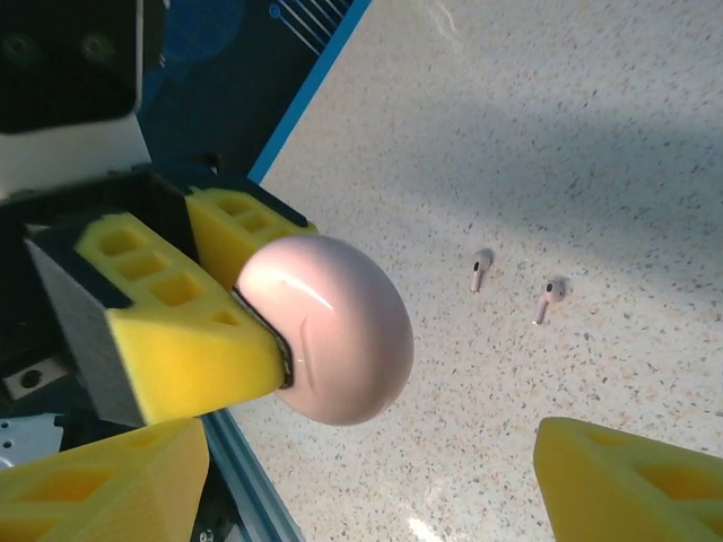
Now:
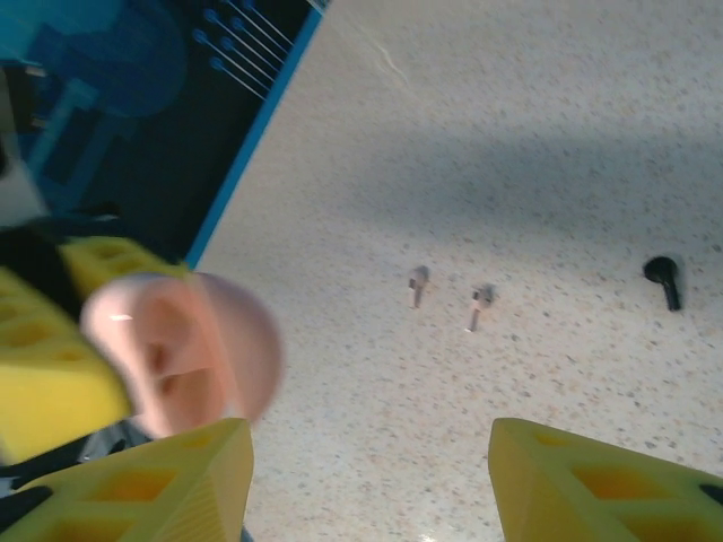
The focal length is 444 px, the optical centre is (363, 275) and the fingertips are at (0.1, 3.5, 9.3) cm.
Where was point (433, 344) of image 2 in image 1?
[493, 333]
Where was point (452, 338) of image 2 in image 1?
[516, 328]
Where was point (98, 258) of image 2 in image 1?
[227, 213]
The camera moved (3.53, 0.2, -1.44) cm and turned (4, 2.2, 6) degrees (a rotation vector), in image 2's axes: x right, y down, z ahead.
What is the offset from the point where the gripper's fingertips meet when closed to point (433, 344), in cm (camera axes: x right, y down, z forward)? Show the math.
In image 1: (493, 333)
Lens distortion: small
Without the rotation = (493, 333) rotated by (-4, -2.2, -6) degrees = (483, 351)
Disparity in x = 483 - 433 = 50 px
Pixels from centre = 483 - 363 = 120 px
Depth = (focal length * move right - pixels from centre * move ahead) / disparity = (444 * 3.53 - 120 * (-1.44)) / 50 = (1567.32 - (-172.8)) / 50 = 1740.12 / 50 = 34.8 cm
Right of the camera = (x - centre x) * depth / focal length = (433 - 363) * 34.8 / 444 = 5.5 cm
Down from the camera = (y - centre y) * depth / focal length = (344 - 275) * 34.8 / 444 = 5.4 cm
Offset = (right, down, depth) - fingertips = (5.5, 5.4, 34.8) - (0.1, 3.5, 9.3) = (5.4, 1.9, 25.5) cm
Between the fingers? no
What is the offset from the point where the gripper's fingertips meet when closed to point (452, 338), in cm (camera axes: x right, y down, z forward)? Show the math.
In image 1: (516, 328)
Lens distortion: small
Without the rotation = (516, 328) rotated by (-4, -2.2, -6) degrees = (505, 343)
Disparity in x = 505 - 452 = 53 px
Pixels from centre = 505 - 363 = 142 px
Depth = (focal length * move right - pixels from centre * move ahead) / disparity = (444 * 3.53 - 142 * (-1.44)) / 53 = (1567.32 - (-204.48)) / 53 = 1771.8 / 53 = 33.4 cm
Right of the camera = (x - centre x) * depth / focal length = (452 - 363) * 33.4 / 444 = 6.7 cm
Down from the camera = (y - centre y) * depth / focal length = (338 - 275) * 33.4 / 444 = 4.7 cm
Offset = (right, down, depth) - fingertips = (6.7, 4.7, 33.4) - (0.1, 3.5, 9.3) = (6.6, 1.2, 24.1) cm
Between the fingers? no
